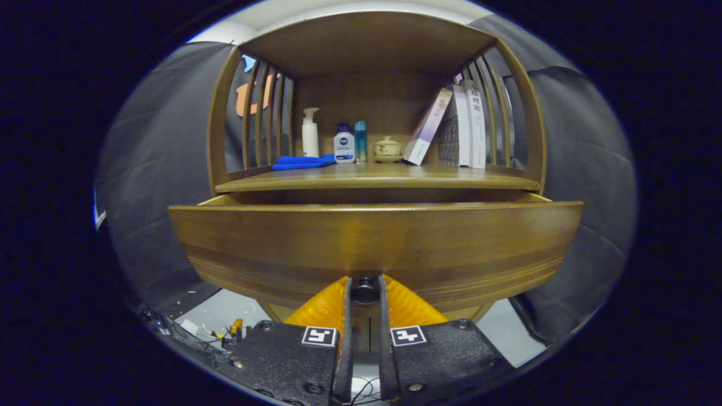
**Check whether the distance from the camera to the dark knob seen at (364, 289) is below 7 inches. Reply YES or NO.**
YES

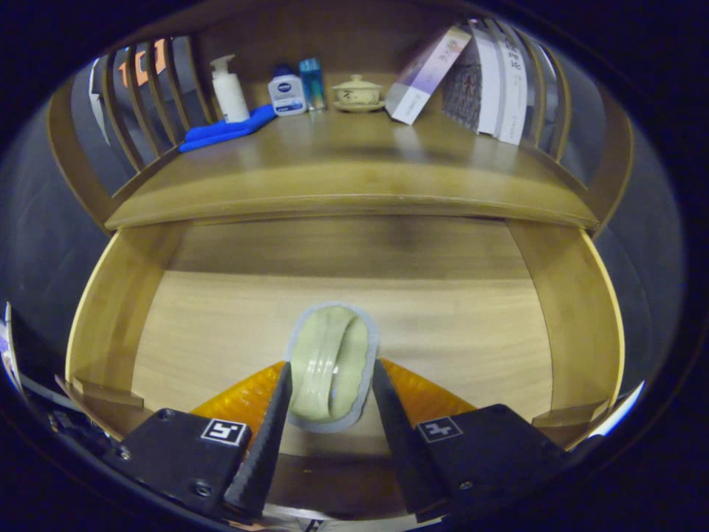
**Check whether the distance from the camera to the countertop seen at (353, 176) is below 10 inches. Reply YES or NO.**
YES

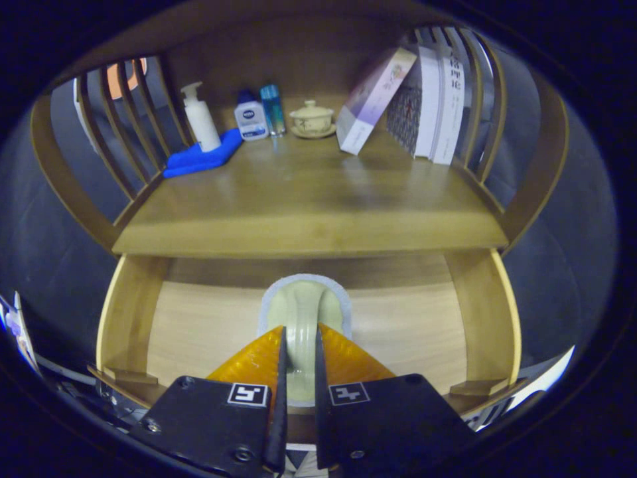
**Check whether the distance from the camera to point (131, 214) is below 4 inches. Reply YES or NO.**
NO

